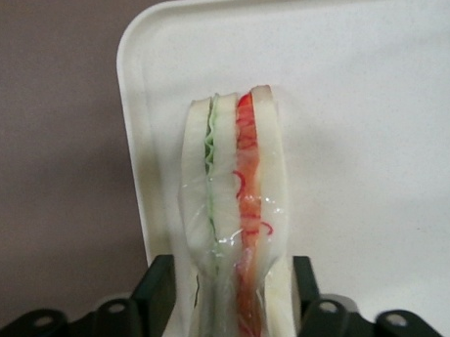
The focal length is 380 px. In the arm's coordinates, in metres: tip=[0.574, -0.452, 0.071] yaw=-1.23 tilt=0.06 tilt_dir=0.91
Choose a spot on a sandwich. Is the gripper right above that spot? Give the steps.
Sandwich: at (239, 235)
Going straight down, the gripper lands at: (234, 272)
Gap right in the picture ~ 0.001 m
Gap up in the picture ~ 0.015 m
Picture right, in the arm's axes = (cos(yaw), sin(yaw)) = (cos(-1.23), sin(-1.23)) = (0.334, -0.942)
Picture up, in the arm's axes = (-sin(yaw), cos(yaw)) = (0.942, 0.334)
Move = gap right * picture right + gap up * picture up = 0.001 * (0.334, -0.942) + 0.015 * (0.942, 0.334) = (0.014, 0.004) m
Target = tip + move = (0.574, -0.452) + (0.014, 0.004) = (0.588, -0.448) m
Distance to move = sqrt(0.014**2 + 0.004**2) = 0.015 m
Lined up (within 0.02 m)? 0.015 < 0.02, so yes
